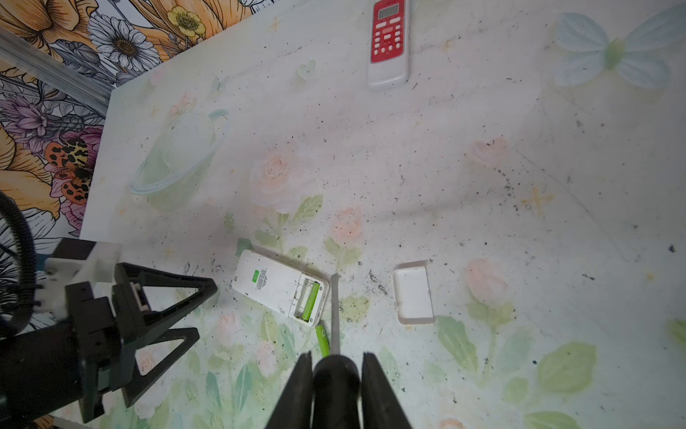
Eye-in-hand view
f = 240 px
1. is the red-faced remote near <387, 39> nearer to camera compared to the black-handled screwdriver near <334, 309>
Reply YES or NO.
NO
